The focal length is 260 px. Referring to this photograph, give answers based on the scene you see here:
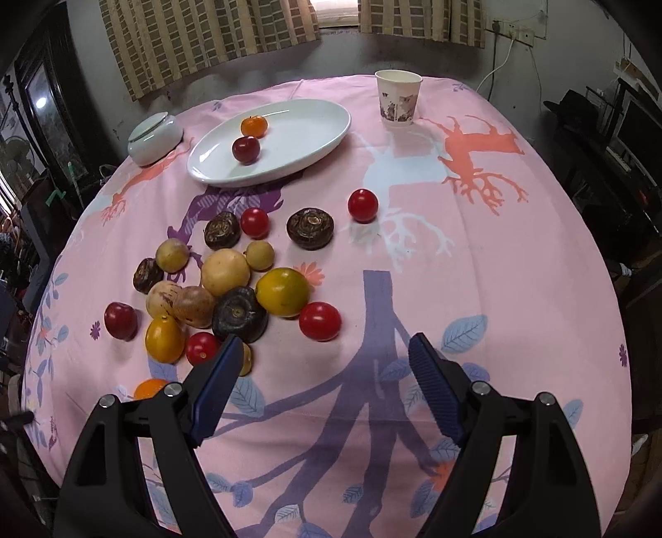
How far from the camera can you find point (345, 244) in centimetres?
23.8

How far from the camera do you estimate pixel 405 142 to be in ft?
1.028

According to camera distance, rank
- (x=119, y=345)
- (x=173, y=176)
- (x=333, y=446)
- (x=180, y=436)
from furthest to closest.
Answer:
(x=173, y=176)
(x=119, y=345)
(x=333, y=446)
(x=180, y=436)

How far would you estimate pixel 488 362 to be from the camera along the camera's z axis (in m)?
0.158

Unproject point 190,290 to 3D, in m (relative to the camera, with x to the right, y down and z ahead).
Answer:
(-0.115, 0.017, 0.191)

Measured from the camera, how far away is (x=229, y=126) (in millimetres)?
388

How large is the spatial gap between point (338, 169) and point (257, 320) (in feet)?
0.685

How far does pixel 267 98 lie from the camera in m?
0.473

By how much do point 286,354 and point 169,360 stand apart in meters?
0.105

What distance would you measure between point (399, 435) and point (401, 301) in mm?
105

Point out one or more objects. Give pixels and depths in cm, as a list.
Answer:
- yellow fruit (283, 292): 18.2 cm
- white lidded bowl (154, 138): 38.8 cm
- dark red plum (245, 149): 30.7 cm
- red tomato (319, 321): 17.9 cm
- white oval plate (284, 145): 34.4 cm
- paper cup (398, 97): 29.8 cm

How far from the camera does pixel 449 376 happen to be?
0.261ft

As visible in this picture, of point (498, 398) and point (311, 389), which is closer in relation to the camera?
point (498, 398)

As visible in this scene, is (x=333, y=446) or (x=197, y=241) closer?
(x=333, y=446)

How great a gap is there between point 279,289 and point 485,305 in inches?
6.58

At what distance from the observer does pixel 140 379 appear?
0.185 meters

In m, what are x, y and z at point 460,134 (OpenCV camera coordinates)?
(0.198, -0.204, 0.304)

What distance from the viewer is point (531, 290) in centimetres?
17.7
